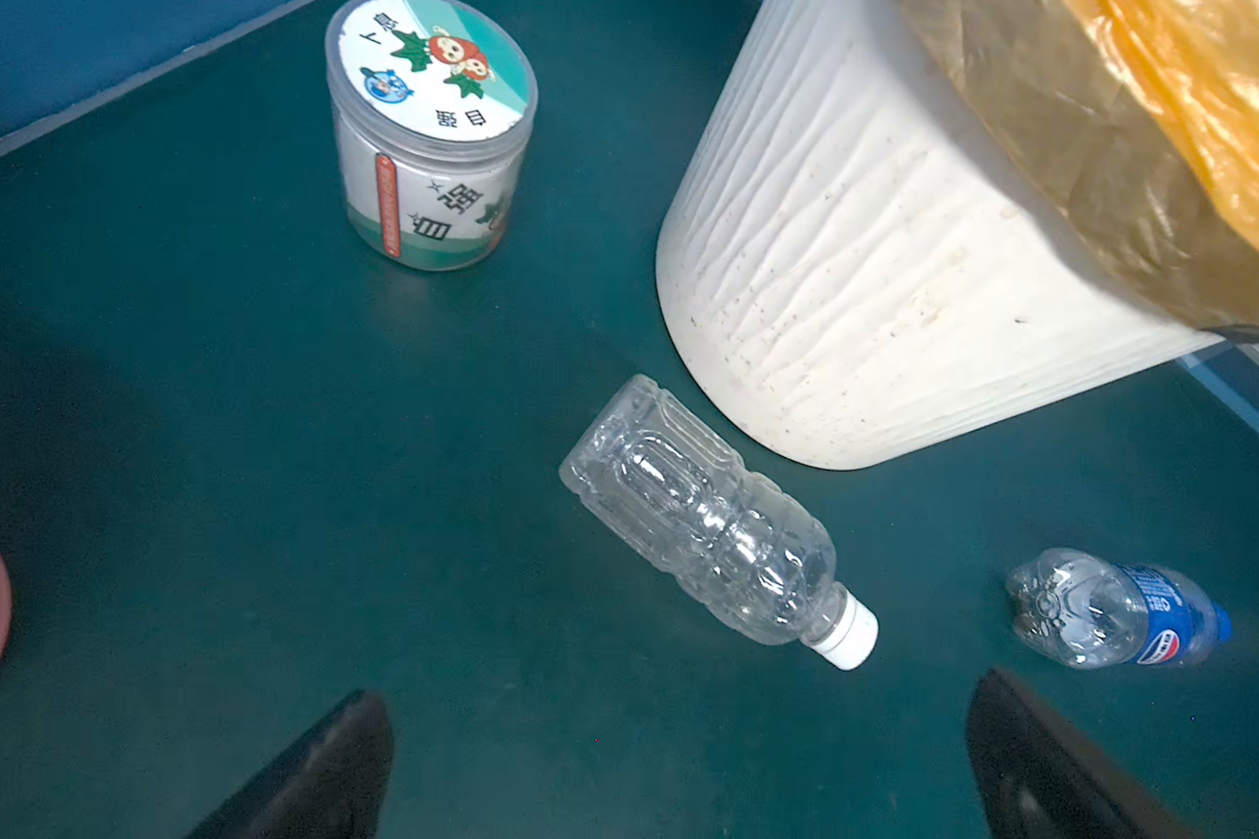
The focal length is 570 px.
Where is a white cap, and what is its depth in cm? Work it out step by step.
Location: (849, 641)
Endpoints: (832, 663), (867, 608)
Apparent size = √((867 - 832)² + (663 - 608)²) = 65 px
Physical size ≈ 2.8 cm
Depth = focal length · physical size / apparent size = 570 · 2.8 / 65 = 24.6 cm
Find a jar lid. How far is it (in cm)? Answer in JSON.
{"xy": [427, 67], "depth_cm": 23.3}
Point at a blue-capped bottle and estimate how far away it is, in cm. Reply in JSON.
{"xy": [1100, 613], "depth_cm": 31.8}
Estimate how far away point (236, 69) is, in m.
0.295
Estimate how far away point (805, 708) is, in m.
0.280
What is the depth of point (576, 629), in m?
0.254
